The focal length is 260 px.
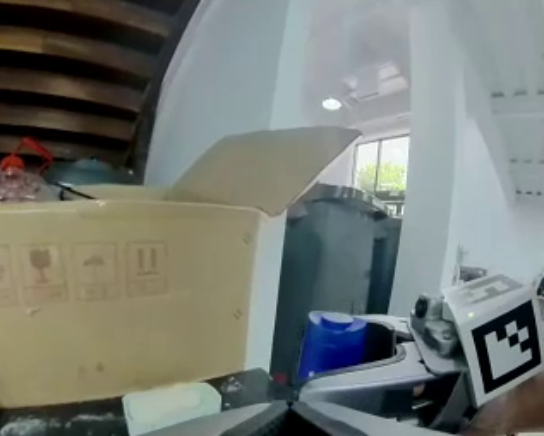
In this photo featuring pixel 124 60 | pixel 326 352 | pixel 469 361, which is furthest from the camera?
pixel 124 60

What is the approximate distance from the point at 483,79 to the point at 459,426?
297.5cm

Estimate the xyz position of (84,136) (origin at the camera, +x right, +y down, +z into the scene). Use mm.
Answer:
(-1443, -690, 1815)

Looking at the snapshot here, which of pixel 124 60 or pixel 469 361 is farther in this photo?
pixel 124 60

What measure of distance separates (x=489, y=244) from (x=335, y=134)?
20.303 ft

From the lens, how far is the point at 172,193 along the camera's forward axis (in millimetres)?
806

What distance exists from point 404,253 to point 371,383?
1.212m

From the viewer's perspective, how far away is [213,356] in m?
0.370

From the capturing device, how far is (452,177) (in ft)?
3.483

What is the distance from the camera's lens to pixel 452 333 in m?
0.146

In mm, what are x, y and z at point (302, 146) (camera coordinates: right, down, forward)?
(62, -148, 538)

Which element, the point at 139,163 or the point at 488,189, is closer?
the point at 139,163

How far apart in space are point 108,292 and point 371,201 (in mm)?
958

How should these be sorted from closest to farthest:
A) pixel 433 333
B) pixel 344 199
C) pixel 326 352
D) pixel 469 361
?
pixel 469 361
pixel 433 333
pixel 326 352
pixel 344 199

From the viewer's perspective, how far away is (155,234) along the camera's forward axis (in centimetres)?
30.5

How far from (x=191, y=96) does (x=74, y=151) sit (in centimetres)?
119.0

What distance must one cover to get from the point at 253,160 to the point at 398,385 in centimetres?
55.1

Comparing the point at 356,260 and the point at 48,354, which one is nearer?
the point at 48,354

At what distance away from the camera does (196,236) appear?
0.335m

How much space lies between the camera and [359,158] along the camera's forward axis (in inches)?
198.86

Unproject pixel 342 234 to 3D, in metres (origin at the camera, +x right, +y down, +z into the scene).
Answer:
(0.269, 0.058, 0.971)

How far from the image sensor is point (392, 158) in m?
4.984

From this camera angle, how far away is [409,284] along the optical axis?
1.137m
